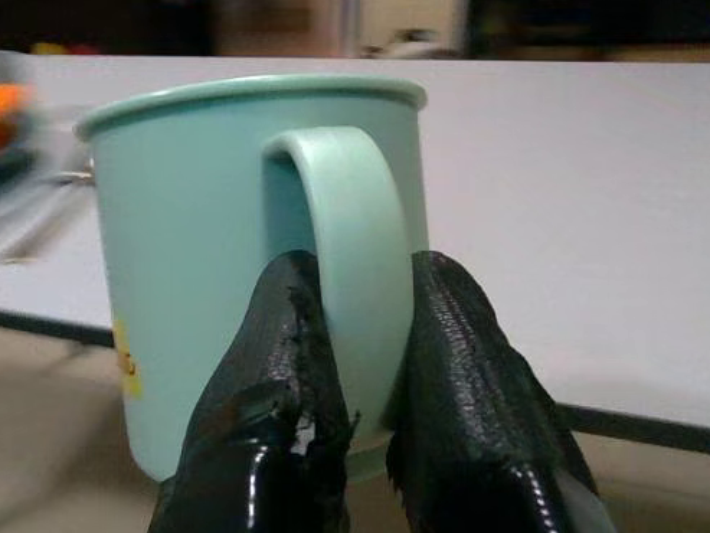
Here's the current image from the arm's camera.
What is the distance between point (226, 365) and point (92, 141), measured point to point?
A) 4 centimetres B) 15 centimetres C) 2 centimetres D) 8 centimetres
Answer: D)
Guess how far point (668, 434) is from the lens.
A) 17 centimetres B) 25 centimetres C) 52 centimetres D) 36 centimetres
Answer: B)
distance from camera to point (226, 365)?
A) 4 centimetres B) 11 centimetres C) 7 centimetres
Answer: C)
What's the distance from my viewpoint to point (19, 509)?
A) 94 centimetres B) 133 centimetres
Answer: A)
From the camera's point of view, is point (391, 304) more than 16 centimetres away?
A) No B) Yes
Answer: A)
Straight-line distance, point (19, 509) to point (668, 434)?
A) 102 centimetres B) 177 centimetres
Answer: A)
